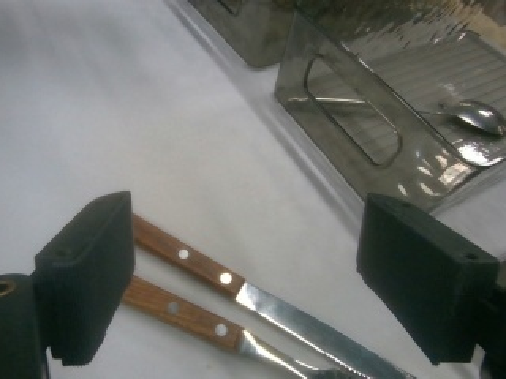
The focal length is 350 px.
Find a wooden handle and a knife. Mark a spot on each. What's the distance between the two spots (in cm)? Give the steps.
Wooden handle: pixel (146, 296), depth ≈ 17.8 cm
Knife: pixel (353, 359), depth ≈ 17.8 cm
Difference across the image ≈ 11.3 cm
Depth difference = 17.8 - 17.8 = 0.0 cm
Total distance = √(difference across the image² + depth difference²) = √(11.3² + 0.0²) = 11.3 cm
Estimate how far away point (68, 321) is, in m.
0.07
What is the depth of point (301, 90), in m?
0.25
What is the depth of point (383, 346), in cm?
18.5
